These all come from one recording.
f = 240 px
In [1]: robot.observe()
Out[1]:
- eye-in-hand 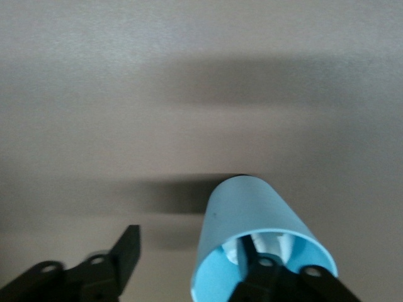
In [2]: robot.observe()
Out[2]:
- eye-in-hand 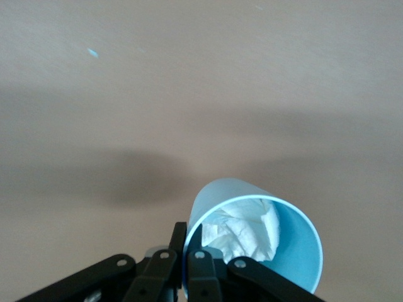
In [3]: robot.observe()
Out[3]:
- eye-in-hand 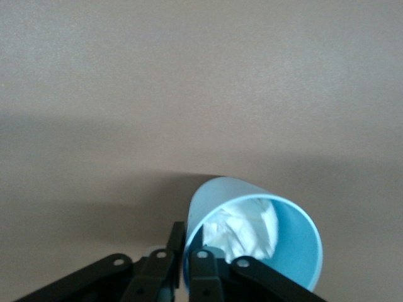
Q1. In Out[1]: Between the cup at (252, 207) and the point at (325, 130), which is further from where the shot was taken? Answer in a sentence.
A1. The point at (325, 130) is farther.

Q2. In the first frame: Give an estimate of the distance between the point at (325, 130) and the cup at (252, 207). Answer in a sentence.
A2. That's roughly 3.6 inches.

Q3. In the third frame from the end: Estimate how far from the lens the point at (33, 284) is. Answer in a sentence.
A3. I'd say 3.9 inches.

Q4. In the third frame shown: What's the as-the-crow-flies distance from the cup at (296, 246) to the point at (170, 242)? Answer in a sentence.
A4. They're about 3.7 inches apart.

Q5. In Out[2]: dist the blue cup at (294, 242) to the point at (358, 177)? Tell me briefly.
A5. Straight line: 8.6 inches.

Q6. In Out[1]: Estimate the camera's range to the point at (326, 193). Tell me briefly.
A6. Approximately 7.9 inches.

